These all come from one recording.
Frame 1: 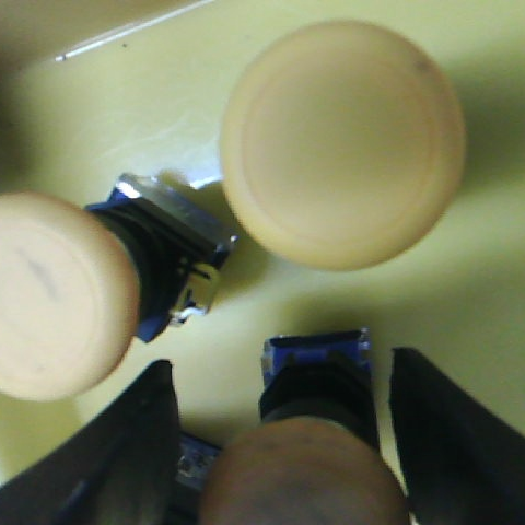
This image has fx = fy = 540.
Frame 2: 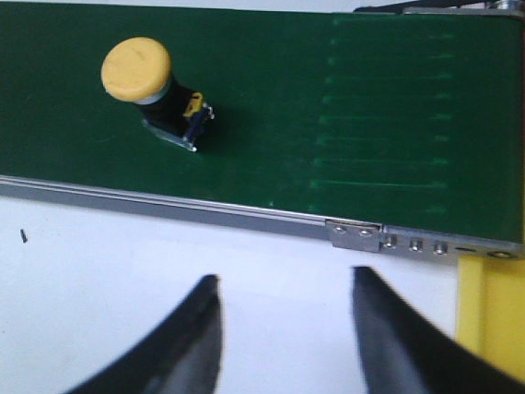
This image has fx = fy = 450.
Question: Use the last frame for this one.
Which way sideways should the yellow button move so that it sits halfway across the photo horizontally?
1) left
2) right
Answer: 2

